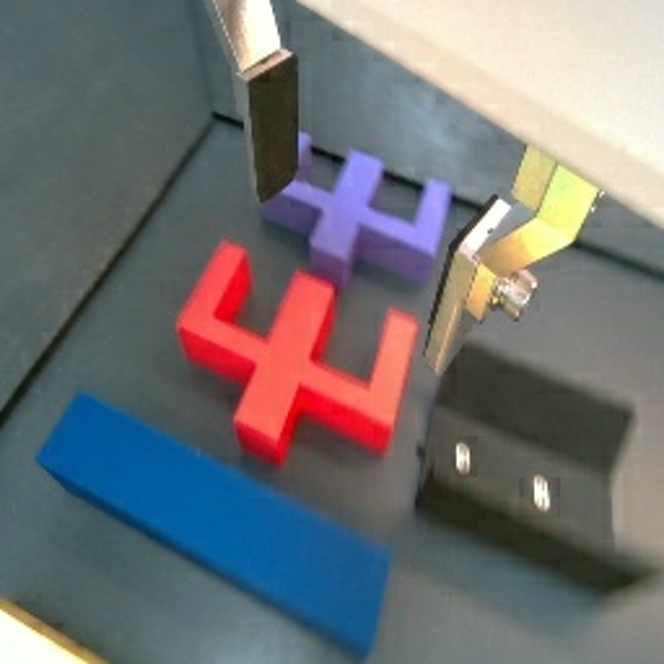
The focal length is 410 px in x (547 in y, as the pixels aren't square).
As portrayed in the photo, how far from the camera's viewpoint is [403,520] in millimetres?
254

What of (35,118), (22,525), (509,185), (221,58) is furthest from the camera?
(221,58)

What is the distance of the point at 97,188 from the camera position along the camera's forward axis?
1.085 ft

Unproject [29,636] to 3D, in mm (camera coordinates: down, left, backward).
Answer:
(97, 126, -173)

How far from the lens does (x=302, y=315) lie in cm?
28.6

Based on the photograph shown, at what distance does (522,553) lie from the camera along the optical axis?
238 mm

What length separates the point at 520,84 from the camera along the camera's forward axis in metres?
0.062

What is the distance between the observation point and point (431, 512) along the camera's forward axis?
0.250 m

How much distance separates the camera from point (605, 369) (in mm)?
310

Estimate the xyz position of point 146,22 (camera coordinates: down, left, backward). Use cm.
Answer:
(-22.0, 16.6, -37.6)

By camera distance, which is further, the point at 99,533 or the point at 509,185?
the point at 509,185

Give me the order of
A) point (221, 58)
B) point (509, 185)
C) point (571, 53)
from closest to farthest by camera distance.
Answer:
point (571, 53) < point (509, 185) < point (221, 58)

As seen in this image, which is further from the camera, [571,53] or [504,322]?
[504,322]

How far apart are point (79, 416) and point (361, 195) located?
0.241 m

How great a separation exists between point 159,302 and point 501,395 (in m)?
0.261

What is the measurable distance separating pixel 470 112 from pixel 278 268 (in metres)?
0.205

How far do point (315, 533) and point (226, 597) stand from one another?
0.064 meters

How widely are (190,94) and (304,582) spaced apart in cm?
37.0

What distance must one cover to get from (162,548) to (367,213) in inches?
9.26

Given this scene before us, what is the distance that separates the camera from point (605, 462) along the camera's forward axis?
26.2 cm

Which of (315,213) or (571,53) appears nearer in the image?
(571,53)

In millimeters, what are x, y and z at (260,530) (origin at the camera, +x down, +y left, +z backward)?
(77, 33, -213)

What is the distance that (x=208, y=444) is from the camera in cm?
27.2
